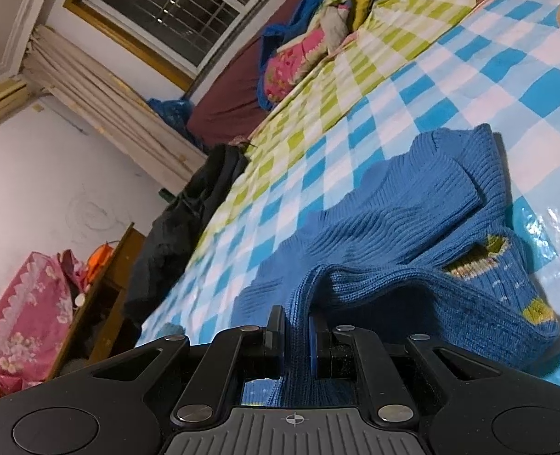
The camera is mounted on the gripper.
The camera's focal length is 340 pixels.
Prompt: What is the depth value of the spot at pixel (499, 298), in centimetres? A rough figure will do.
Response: Maybe 18 cm.

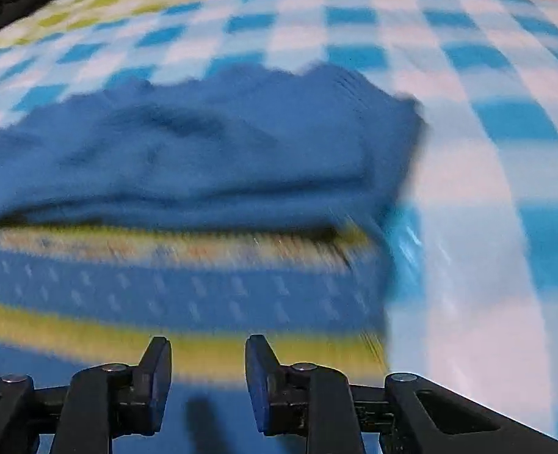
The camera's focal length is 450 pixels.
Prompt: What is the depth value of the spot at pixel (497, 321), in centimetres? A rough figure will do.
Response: Maybe 19 cm.

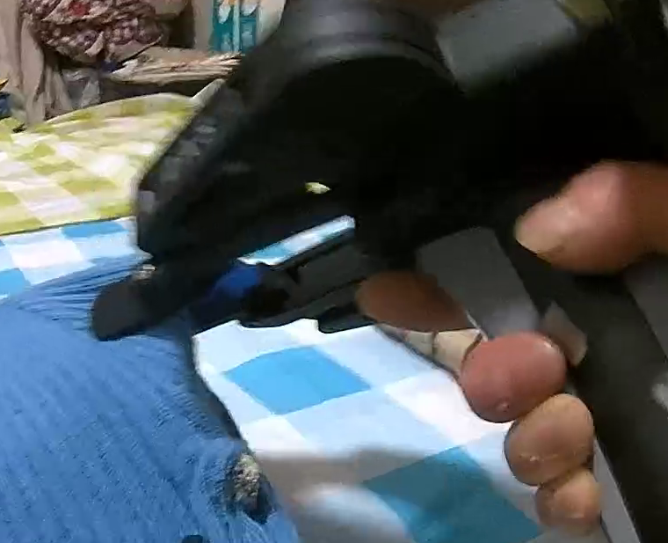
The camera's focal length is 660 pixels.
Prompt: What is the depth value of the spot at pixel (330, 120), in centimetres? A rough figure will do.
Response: Maybe 11 cm.

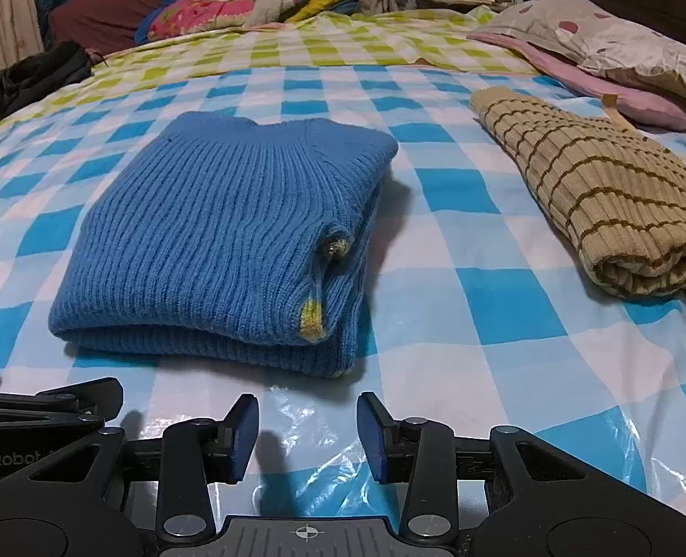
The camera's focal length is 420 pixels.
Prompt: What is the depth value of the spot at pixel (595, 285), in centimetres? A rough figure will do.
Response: Maybe 24 cm.

